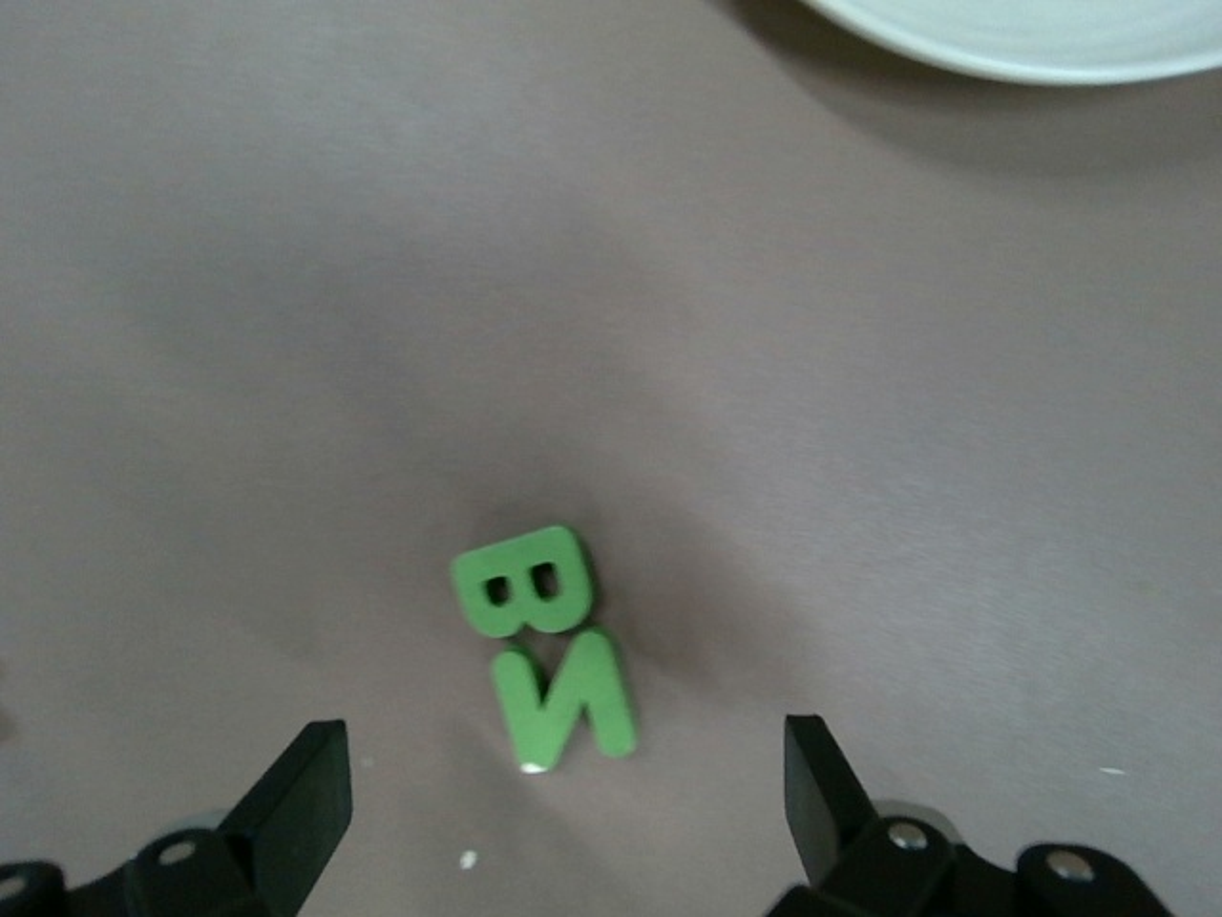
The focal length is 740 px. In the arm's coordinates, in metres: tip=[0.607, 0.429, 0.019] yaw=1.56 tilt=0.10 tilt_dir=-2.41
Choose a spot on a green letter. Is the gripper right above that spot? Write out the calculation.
Green letter: pixel (587, 682)
Spot straight below the gripper: (574, 706)
Error right in the picture ≈ 0.003 m
Error up in the picture ≈ 0.006 m
Picture right, in the arm's axes = (cos(yaw), sin(yaw)) = (cos(1.56), sin(1.56)) = (0.011, 1.000)
Picture up, in the arm's axes = (-sin(yaw), cos(yaw)) = (-1.000, 0.011)
Move = error right × picture right + error up × picture up = 0.003 × (0.011, 1.000) + 0.006 × (-1.000, 0.011) = (-0.006, 0.003) m
Target = tip + move = (0.607, 0.429) + (-0.006, 0.003) = (0.601, 0.432) m
Length of the move = √((-0.006)² + 0.003²) = 0.007 m
Lined up (within 0.02 m)? 0.007 < 0.02, so yes
